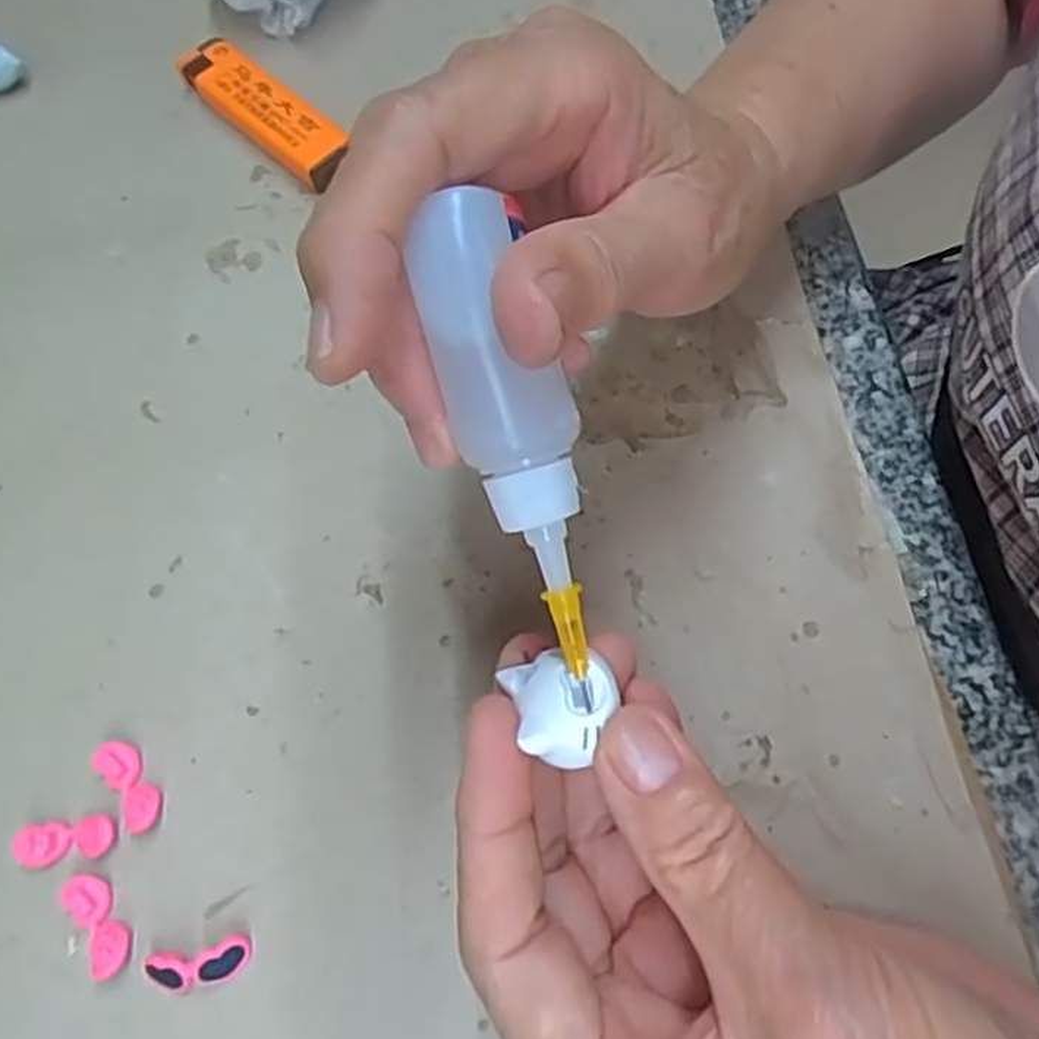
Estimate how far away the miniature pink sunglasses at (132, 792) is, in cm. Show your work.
Endpoints: (107, 740), (151, 829)
True span ~ 2.5 cm
Apparent span = sqrt((151 - 107)**2 + (829 - 740)**2) = 99 px
Focal length ~ 870 px
Distance = focal length * true span / apparent span = 870 * 2.5 / 99 = 22.0 cm
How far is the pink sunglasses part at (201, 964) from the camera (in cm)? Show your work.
Endpoints: (145, 975), (253, 949)
True span ~ 2.6 cm
Apparent span = sqrt((253 - 145)**2 + (975 - 949)**2) = 111 px
Distance = focal length * true span / apparent span = 870 * 2.6 / 111 = 20.4 cm
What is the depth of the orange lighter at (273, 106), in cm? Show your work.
Endpoints: (192, 50), (336, 168)
True span ~ 6.9 cm
Apparent span = sqrt((336 - 192)**2 + (168 - 50)**2) = 186 px
Distance = focal length * true span / apparent span = 870 * 6.9 / 186 = 32.3 cm
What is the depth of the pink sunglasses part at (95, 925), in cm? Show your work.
Endpoints: (76, 873), (117, 974)
True span ~ 2.6 cm
Apparent span = sqrt((117 - 76)**2 + (974 - 873)**2) = 109 px
Distance = focal length * true span / apparent span = 870 * 2.6 / 109 = 20.8 cm
